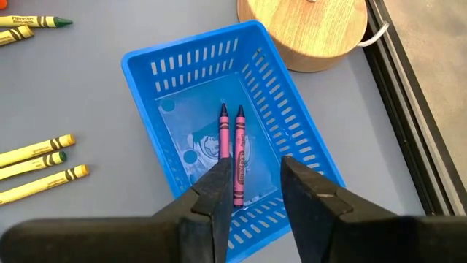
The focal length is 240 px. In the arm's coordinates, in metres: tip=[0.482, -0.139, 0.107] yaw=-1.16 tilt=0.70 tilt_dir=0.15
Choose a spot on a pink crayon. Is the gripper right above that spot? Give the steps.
Pink crayon: at (238, 183)
Going straight down, the gripper lands at: (218, 188)
Offset right in the image: about 0.016 m
Offset up in the image: about 0.004 m
Image right, in the arm's axes = (cos(yaw), sin(yaw)) = (cos(-1.16), sin(-1.16)) = (0.399, -0.917)
Image up, in the arm's axes = (-sin(yaw), cos(yaw)) = (0.917, 0.399)
Move = offset right * image right + offset up * image up = 0.016 * (0.399, -0.917) + 0.004 * (0.917, 0.399) = (0.010, -0.013) m
New position = tip + move = (0.482, -0.139) + (0.010, -0.013) = (0.492, -0.152) m
Length of the move = sqrt(0.010^2 + (-0.013)^2) = 0.016 m
Lined up (within 0.02 m)? 0.016 < 0.02, so yes
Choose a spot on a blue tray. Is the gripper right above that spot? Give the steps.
Blue tray: at (220, 66)
Going straight down, the gripper lands at: (218, 188)
Offset right in the image: about -0.004 m
Offset up in the image: about 0.106 m
Image right, in the arm's axes = (cos(yaw), sin(yaw)) = (cos(-1.16), sin(-1.16)) = (0.399, -0.917)
Image up, in the arm's axes = (-sin(yaw), cos(yaw)) = (0.917, 0.399)
Move = offset right * image right + offset up * image up = -0.004 * (0.399, -0.917) + 0.106 * (0.917, 0.399) = (0.096, 0.046) m
New position = tip + move = (0.482, -0.139) + (0.096, 0.046) = (0.578, -0.093) m
Length of the move = sqrt(0.096^2 + 0.046^2) = 0.106 m
Lined up (within 0.02 m)? 0.106 >= 0.02, so no
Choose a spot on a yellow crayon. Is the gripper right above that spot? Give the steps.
Yellow crayon: at (60, 178)
Going straight down, the gripper lands at: (218, 188)
Offset right in the image: about -0.120 m
Offset up in the image: about 0.004 m
Image right, in the arm's axes = (cos(yaw), sin(yaw)) = (cos(-1.16), sin(-1.16)) = (0.399, -0.917)
Image up, in the arm's axes = (-sin(yaw), cos(yaw)) = (0.917, 0.399)
Move = offset right * image right + offset up * image up = -0.120 * (0.399, -0.917) + 0.004 * (0.917, 0.399) = (-0.044, 0.112) m
New position = tip + move = (0.482, -0.139) + (-0.044, 0.112) = (0.438, -0.027) m
Length of the move = sqrt((-0.044)^2 + 0.112^2) = 0.120 m
Lined up (within 0.02 m)? 0.120 >= 0.02, so no
